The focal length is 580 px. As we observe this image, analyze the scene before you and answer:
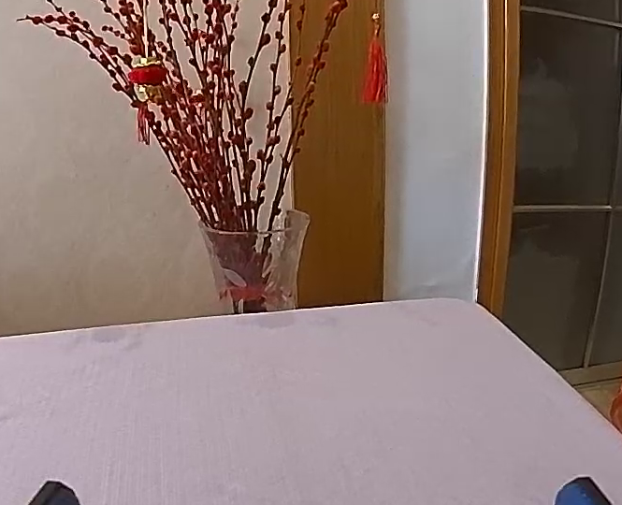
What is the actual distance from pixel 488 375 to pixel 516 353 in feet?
0.165

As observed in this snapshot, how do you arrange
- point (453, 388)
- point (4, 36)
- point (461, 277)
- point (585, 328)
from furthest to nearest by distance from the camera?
point (585, 328) → point (461, 277) → point (4, 36) → point (453, 388)

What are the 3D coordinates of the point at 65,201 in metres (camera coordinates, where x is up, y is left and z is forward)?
(0.099, 0.431, 0.951)

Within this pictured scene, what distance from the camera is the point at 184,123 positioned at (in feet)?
2.044

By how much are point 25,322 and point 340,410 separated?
85.1cm

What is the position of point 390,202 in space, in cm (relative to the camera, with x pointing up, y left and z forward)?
(9.2, -14.3, 103.4)

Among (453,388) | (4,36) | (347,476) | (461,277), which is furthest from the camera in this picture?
(461,277)

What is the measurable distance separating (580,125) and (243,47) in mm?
908

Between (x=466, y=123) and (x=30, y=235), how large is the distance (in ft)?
2.672

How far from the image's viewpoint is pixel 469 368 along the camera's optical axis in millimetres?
413

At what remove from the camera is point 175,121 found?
62.3cm

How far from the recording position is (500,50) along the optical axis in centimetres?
96.3

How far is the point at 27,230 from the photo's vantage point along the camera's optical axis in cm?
95.2

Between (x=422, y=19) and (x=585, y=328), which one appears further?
(x=585, y=328)

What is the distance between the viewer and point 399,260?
1071 millimetres

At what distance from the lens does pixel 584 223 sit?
4.717 feet

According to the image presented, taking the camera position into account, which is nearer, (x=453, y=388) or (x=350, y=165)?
(x=453, y=388)

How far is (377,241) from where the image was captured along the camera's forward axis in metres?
1.036

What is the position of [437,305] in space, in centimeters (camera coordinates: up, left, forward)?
(-4.9, -12.0, 53.5)

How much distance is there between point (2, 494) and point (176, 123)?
44.9 centimetres

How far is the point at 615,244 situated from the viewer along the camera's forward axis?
4.844 feet

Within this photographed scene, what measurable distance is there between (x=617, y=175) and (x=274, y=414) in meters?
1.398

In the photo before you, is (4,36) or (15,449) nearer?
(15,449)
